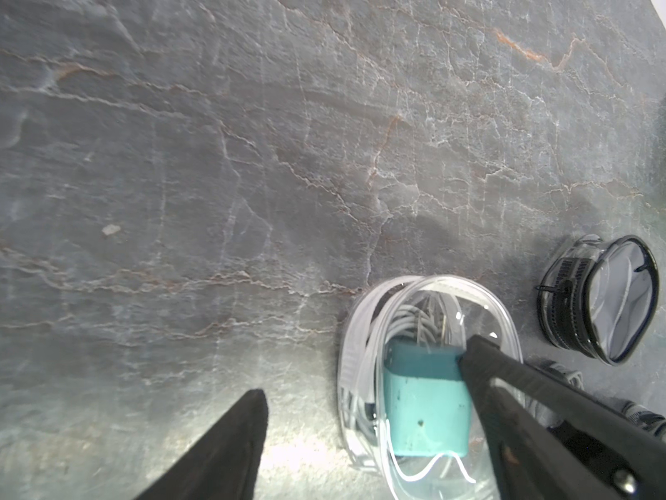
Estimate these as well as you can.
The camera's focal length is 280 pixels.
camera range to the teal charger block at pixel (x=424, y=407): 5in
the teal charger block at pixel (x=424, y=407) lateral side vs the fingertips: right
Image-frame vertical shift to point the gripper at the teal charger block at pixel (x=424, y=407): down
the black-rimmed case at pixel (x=606, y=298) offset from gripper (L/R): right: 7in
gripper advance to level with the black-rimmed case at pixel (x=606, y=298): 4in
